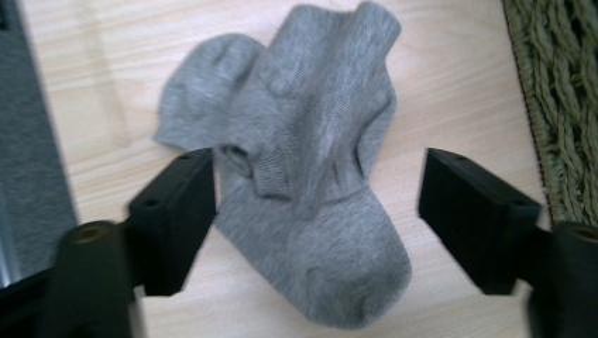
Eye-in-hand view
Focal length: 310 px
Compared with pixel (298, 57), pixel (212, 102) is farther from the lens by 0.9 in.
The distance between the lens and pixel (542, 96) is 5.8 in.
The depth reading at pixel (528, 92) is 6.1 in.
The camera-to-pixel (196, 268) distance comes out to 6.3 in.
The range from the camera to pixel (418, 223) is 6.4 in.
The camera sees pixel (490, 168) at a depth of 6.4 in.
